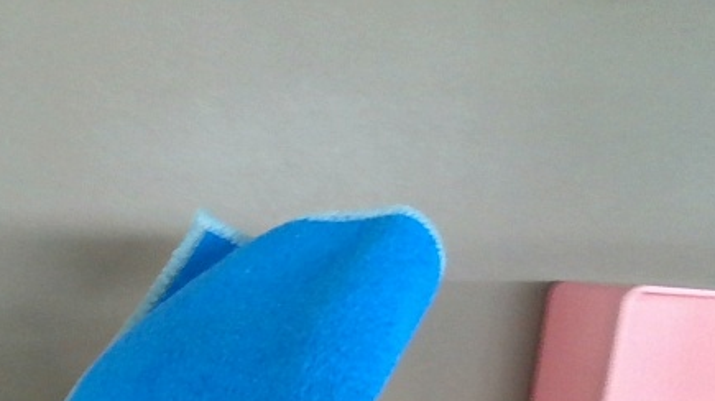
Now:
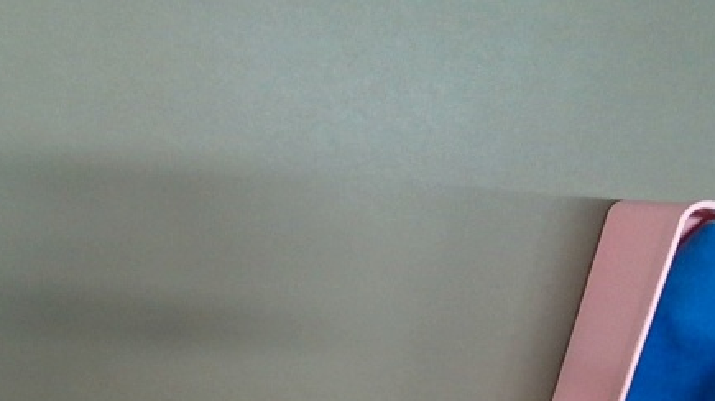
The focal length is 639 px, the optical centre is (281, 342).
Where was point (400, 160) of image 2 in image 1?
hidden
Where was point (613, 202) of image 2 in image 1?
[552, 284]
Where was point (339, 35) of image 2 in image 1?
[277, 146]
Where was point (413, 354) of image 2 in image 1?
out of view
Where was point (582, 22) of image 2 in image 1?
[503, 120]
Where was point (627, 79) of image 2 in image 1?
[549, 169]
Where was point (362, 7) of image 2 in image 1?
[297, 119]
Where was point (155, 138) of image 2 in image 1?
[99, 258]
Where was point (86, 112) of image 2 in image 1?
[25, 238]
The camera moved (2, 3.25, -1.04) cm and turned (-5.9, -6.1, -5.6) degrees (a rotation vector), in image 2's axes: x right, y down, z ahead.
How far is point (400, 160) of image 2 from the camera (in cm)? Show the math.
Match in image 1: hidden, so can't triangulate
Depth ≈ 47.0 cm
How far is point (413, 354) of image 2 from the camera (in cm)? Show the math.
Match in image 1: out of view, so can't triangulate
Depth ≈ 52.0 cm
